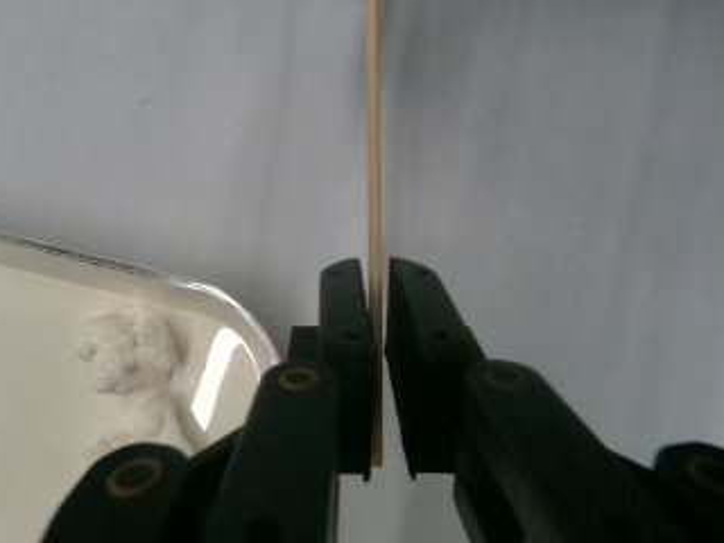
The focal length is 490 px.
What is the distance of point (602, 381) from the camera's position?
5.51 inches

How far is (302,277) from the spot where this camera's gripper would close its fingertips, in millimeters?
32

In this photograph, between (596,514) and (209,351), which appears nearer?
(596,514)

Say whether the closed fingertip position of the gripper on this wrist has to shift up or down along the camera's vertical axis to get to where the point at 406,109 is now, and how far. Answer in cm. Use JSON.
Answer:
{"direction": "up", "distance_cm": 5.3}

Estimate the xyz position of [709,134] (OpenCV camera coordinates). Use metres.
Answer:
(0.098, -0.039, 0.146)

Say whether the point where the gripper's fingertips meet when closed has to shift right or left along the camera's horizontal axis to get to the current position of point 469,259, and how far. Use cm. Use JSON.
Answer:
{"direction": "right", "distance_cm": 2.9}

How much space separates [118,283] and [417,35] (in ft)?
0.36

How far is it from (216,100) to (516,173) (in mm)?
90

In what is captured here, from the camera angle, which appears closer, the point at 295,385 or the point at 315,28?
the point at 295,385

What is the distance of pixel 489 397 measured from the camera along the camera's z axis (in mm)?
66

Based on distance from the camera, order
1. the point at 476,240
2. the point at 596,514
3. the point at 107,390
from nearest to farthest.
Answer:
the point at 596,514 → the point at 107,390 → the point at 476,240

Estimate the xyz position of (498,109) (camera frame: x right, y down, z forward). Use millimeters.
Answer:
(39, -47, 144)

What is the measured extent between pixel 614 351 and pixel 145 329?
12.7 centimetres

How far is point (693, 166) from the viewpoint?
0.477 ft

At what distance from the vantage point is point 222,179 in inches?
5.50

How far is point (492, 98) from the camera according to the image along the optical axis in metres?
0.14

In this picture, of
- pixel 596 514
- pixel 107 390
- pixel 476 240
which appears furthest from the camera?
pixel 476 240

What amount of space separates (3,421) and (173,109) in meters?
0.10

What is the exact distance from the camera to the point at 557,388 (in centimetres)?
14.0

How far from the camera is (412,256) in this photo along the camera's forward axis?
140 mm

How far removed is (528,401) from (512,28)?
0.12m

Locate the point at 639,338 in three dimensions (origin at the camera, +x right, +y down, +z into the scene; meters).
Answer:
(0.076, 0.018, 0.141)

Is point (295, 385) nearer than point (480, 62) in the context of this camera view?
Yes

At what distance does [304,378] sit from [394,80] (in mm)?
104

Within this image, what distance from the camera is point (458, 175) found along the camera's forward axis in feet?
0.47

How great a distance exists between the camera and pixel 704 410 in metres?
0.14

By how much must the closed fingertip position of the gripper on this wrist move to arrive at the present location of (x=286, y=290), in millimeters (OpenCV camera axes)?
(-23, -1, 25)
